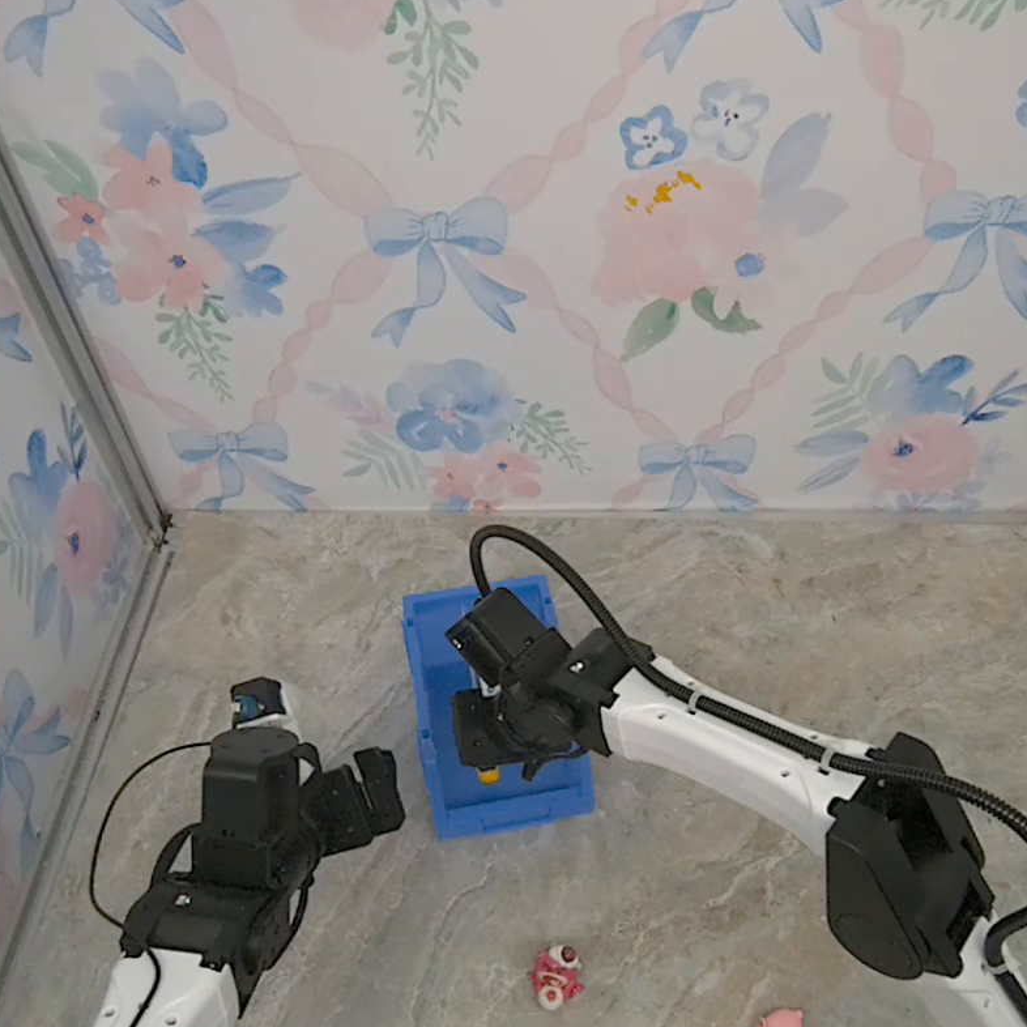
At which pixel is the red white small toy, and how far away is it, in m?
(555, 978), 0.829 m
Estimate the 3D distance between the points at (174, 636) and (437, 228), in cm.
53.8
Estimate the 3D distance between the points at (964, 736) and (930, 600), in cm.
18.9
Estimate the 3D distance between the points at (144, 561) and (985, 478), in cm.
107.0
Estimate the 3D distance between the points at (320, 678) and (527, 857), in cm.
31.7
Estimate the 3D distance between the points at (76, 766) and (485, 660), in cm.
57.7
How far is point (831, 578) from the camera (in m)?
1.170
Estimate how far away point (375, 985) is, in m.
0.870
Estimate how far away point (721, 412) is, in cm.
114.7
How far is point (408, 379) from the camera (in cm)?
111.0
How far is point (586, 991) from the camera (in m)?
0.863
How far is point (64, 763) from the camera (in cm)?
106.6
